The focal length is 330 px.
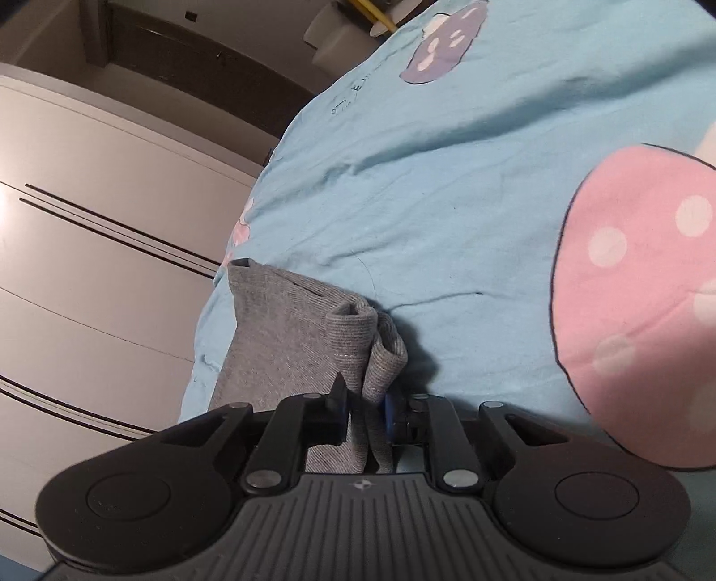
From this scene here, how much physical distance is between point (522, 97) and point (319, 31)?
84.87 inches

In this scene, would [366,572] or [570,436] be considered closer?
[366,572]

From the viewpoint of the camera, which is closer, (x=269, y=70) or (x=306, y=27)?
(x=306, y=27)

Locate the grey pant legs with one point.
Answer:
[286,340]

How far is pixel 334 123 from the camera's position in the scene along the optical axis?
0.315 m

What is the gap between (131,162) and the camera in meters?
1.141

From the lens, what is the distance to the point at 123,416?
1.206 meters

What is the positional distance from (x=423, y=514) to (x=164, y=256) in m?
1.562

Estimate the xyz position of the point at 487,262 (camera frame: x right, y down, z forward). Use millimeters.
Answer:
(50, -16, 128)

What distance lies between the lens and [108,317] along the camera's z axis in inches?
45.51

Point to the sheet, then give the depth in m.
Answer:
(470, 201), 0.142 m

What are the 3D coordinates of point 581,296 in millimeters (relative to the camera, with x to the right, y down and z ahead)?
(72, -2, 93)

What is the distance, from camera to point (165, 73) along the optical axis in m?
1.829

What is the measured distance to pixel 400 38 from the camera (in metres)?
0.246

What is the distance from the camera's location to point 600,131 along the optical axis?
9.4 centimetres

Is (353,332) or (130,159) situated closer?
(353,332)

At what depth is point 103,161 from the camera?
1.055 m

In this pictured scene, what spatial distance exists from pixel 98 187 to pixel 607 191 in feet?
5.437

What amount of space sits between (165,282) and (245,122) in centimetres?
189.9
